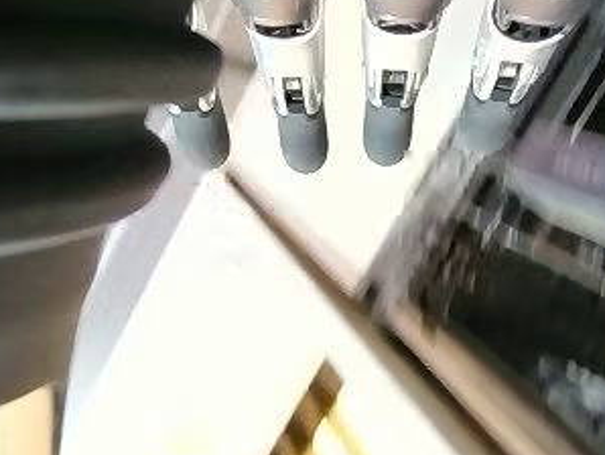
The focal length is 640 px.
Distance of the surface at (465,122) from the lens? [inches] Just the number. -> 6.7
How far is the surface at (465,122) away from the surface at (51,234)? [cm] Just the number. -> 12.7
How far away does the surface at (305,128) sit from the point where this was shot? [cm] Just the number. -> 18.5
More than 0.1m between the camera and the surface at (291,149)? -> yes
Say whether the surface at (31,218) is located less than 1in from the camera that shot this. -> no
